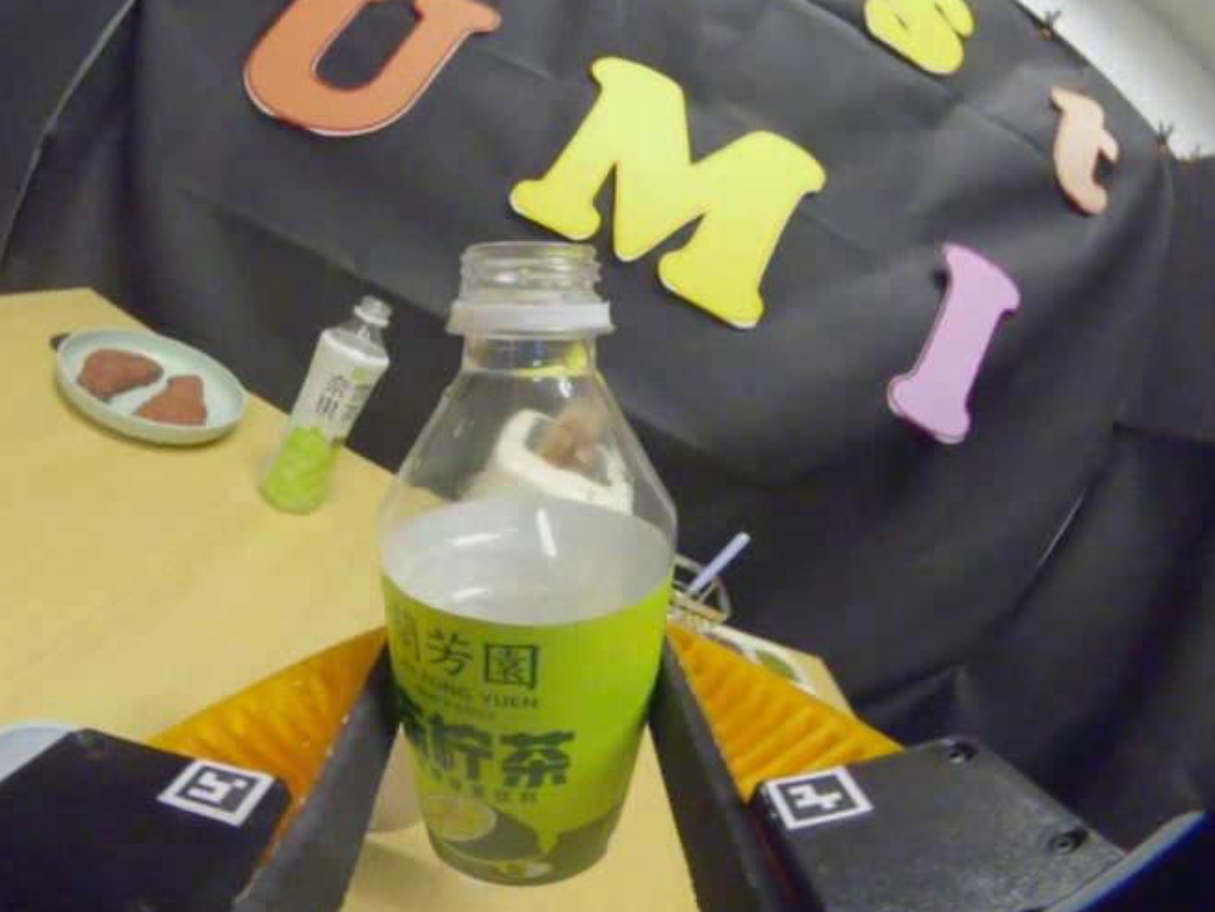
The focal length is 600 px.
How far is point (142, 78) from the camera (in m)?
0.583
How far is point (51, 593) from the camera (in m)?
0.214
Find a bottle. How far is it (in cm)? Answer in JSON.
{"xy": [530, 509], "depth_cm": 10.3}
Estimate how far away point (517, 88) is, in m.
0.634
